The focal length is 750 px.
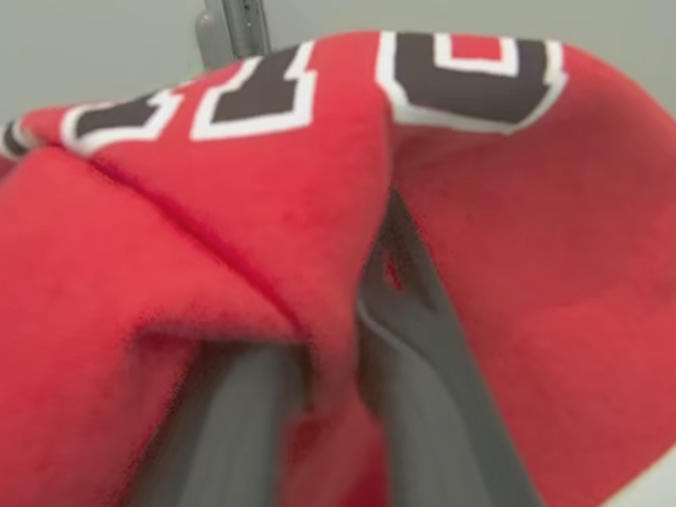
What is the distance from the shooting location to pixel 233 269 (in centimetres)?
8.8

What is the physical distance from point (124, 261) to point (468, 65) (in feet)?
0.177

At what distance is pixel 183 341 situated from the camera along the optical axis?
0.082 metres

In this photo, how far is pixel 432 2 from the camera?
2.767 feet

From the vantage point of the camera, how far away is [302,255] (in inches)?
3.45

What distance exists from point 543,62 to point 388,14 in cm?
83.5

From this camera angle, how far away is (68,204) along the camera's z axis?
0.089 metres

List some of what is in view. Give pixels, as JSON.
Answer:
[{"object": "red fabric", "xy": [551, 231]}]

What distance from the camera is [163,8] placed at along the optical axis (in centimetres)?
87.3

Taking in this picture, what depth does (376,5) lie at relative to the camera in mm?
897

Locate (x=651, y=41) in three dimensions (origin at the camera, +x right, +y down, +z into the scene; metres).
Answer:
(0.307, -0.209, 0.712)

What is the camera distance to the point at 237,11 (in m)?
1.019

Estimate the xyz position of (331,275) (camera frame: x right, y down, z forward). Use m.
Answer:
(-0.001, 0.002, 0.088)
